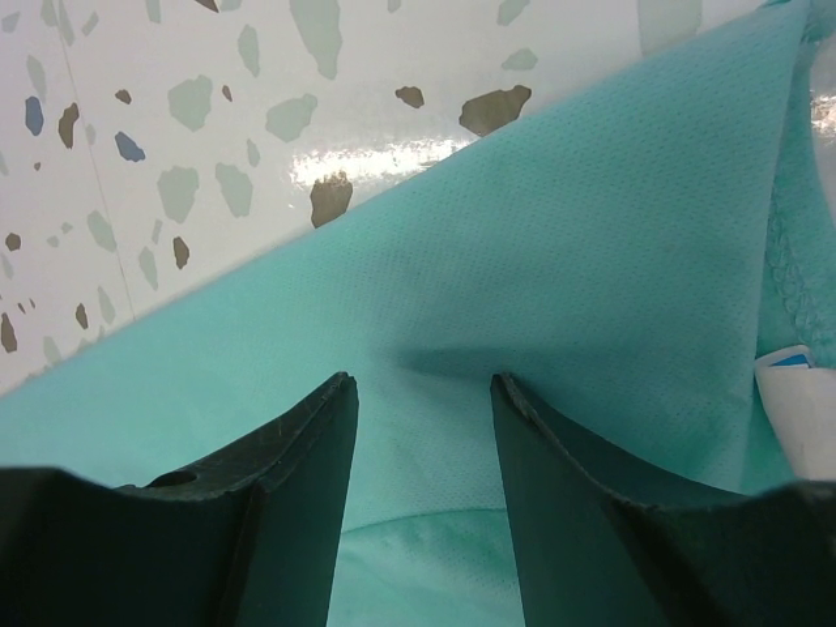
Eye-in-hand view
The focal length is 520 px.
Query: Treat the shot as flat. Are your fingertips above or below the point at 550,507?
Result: above
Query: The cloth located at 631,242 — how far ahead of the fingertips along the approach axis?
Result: 1.0 cm
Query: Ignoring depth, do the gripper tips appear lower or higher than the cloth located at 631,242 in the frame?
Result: lower
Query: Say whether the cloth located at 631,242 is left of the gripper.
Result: nope
